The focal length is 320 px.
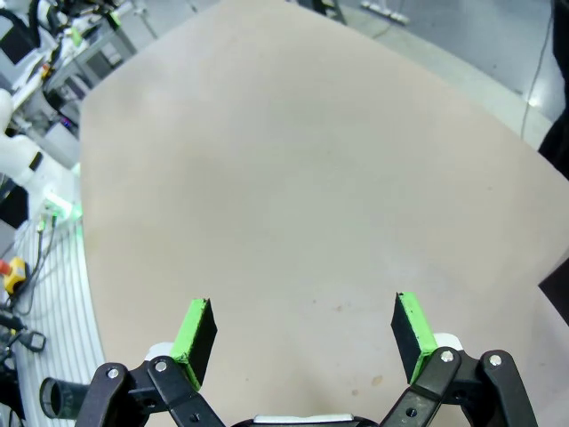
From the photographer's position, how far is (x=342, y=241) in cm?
33.4

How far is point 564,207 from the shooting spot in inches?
10.32

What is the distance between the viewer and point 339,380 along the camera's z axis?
0.27 meters

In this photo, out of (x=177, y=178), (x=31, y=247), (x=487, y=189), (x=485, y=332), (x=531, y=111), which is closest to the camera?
(x=485, y=332)

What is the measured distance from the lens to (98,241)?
0.46 meters

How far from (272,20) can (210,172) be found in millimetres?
424

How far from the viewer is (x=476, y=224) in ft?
0.97

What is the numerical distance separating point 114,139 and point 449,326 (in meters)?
0.66

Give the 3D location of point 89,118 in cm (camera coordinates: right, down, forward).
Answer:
(-49.7, -25.8, 69.2)

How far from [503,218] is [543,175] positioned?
0.284 feet

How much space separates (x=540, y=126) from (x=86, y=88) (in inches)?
120.07

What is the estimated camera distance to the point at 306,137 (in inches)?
16.51

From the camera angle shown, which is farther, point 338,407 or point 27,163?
point 27,163

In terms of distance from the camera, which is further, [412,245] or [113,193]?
[113,193]

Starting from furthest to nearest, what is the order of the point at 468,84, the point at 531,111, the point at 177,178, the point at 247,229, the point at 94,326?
the point at 468,84 → the point at 531,111 → the point at 94,326 → the point at 177,178 → the point at 247,229

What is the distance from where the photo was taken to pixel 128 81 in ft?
2.33

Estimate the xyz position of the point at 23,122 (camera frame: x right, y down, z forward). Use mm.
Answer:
(-1784, -668, 1617)

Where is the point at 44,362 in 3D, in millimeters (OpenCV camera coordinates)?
(-576, 341, 565)

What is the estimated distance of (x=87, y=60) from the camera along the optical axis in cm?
166.4

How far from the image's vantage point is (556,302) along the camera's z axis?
8.81 inches

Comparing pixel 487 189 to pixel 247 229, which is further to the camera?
pixel 247 229

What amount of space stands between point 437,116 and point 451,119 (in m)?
0.02

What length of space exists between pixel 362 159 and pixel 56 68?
2241 mm
